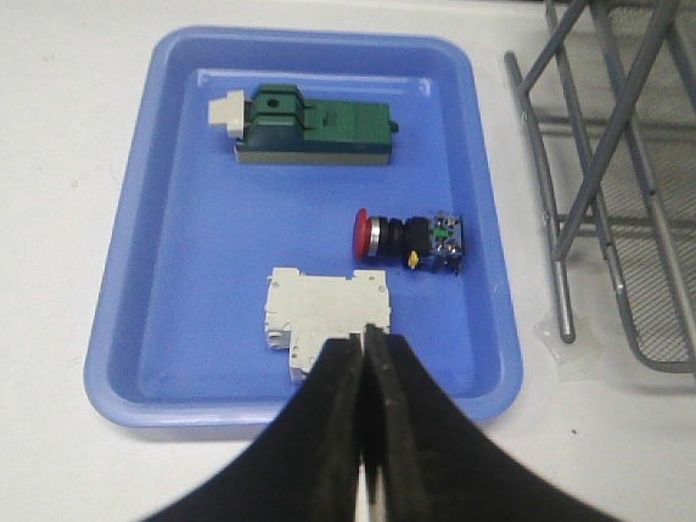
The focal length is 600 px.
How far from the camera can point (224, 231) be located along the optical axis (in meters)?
0.436

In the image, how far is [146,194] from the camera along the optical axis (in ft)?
1.385

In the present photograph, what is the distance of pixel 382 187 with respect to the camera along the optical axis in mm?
462

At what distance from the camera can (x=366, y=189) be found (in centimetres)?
46.1

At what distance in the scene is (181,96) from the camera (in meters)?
0.487

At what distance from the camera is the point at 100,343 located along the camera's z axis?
364 mm

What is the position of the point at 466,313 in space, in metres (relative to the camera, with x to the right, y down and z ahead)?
(0.083, 0.036, 0.416)

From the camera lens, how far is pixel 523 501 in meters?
0.063

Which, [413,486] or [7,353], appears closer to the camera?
[413,486]

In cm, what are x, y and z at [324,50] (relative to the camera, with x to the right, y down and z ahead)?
(-2.0, -17.6, 49.6)

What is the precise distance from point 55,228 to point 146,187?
0.239 ft

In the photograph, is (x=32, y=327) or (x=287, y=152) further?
(x=287, y=152)

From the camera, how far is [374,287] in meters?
0.381

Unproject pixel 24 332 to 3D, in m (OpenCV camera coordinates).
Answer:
(-0.208, 0.046, 0.396)

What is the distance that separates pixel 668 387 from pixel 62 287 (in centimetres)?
41.4

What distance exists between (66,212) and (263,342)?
0.584 feet

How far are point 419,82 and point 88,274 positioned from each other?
12.11 inches

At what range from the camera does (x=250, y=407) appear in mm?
353

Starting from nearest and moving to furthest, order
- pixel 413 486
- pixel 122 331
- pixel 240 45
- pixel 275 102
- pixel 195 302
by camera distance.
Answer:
pixel 413 486 → pixel 122 331 → pixel 195 302 → pixel 275 102 → pixel 240 45

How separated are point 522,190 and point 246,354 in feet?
0.822

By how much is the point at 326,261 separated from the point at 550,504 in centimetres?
37.0

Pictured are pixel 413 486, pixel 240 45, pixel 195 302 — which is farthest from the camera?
pixel 240 45
